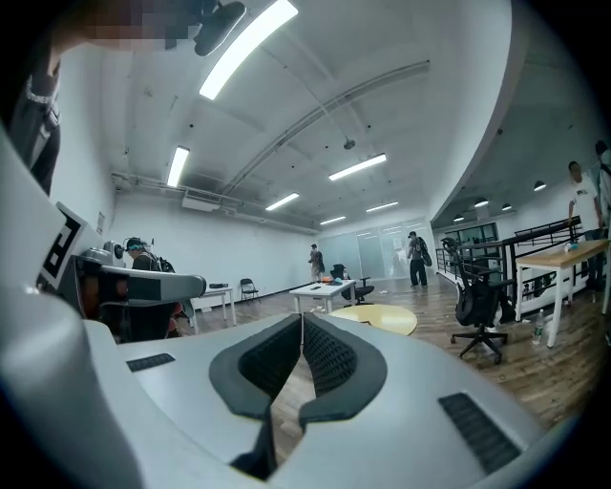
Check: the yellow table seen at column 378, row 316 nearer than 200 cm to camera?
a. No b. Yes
b
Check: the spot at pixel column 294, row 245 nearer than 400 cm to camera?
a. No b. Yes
a
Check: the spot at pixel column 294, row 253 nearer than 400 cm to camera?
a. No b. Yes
a
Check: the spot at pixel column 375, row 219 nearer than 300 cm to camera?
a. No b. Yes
a
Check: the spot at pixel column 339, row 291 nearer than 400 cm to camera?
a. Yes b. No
a
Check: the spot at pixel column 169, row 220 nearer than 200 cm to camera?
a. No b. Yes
a
